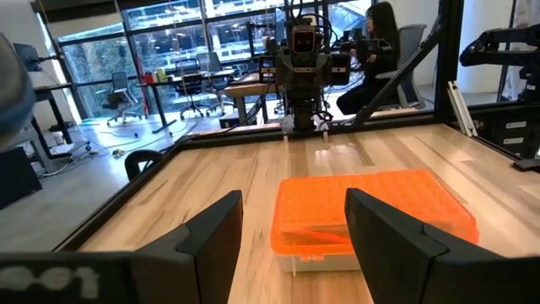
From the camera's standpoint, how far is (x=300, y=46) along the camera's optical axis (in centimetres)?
56.2

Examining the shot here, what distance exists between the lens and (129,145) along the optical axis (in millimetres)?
3513

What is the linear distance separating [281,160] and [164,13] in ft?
14.256

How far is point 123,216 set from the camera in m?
0.484

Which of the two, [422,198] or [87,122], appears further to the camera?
[87,122]

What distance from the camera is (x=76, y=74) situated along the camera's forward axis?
4.429 m

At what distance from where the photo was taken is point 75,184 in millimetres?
2796

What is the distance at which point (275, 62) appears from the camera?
55.8 centimetres

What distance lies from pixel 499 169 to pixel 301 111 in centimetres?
43.4

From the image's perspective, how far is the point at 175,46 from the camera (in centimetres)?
413.0

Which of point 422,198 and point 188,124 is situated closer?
point 422,198

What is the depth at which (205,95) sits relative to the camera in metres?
3.962

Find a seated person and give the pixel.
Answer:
(380,42)

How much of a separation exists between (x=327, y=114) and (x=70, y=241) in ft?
2.076

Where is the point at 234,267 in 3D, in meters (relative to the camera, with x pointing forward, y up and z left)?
(0.091, -0.037, 0.013)

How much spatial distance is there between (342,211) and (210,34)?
13.600 ft

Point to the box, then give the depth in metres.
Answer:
[325, 203], 0.321 metres

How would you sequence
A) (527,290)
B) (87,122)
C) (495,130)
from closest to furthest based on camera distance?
(527,290), (495,130), (87,122)

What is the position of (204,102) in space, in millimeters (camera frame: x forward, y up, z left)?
(3984, 762, 982)
